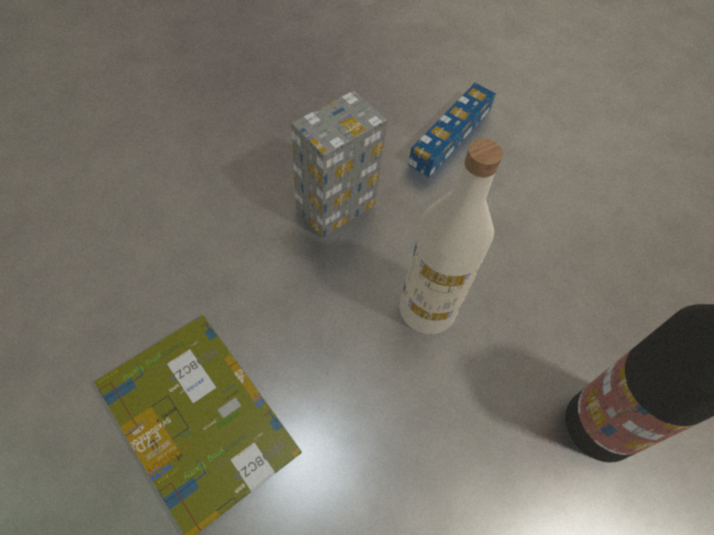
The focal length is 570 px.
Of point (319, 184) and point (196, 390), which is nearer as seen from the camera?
point (196, 390)

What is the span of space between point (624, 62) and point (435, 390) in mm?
735

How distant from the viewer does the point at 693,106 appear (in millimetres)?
984

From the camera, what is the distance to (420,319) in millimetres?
705

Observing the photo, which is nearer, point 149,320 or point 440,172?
point 149,320

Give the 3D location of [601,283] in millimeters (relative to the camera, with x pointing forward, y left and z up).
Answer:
(787, -338, -23)

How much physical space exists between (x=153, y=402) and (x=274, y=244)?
0.259 metres

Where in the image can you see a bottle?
[452,244]

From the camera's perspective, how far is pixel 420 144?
848 millimetres

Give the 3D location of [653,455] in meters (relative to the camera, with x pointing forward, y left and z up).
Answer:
(0.669, -0.349, -0.221)

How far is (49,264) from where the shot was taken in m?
0.751

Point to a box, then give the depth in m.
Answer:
(451,129), 0.867 m

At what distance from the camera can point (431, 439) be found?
2.176ft

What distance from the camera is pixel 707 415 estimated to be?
0.498 metres

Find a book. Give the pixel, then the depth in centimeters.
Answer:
[196,423], 64.5 centimeters

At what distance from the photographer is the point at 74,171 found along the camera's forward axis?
2.730 feet

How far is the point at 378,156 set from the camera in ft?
2.421

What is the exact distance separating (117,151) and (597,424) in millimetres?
750

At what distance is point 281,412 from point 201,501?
0.418 feet

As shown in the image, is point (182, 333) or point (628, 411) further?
point (182, 333)
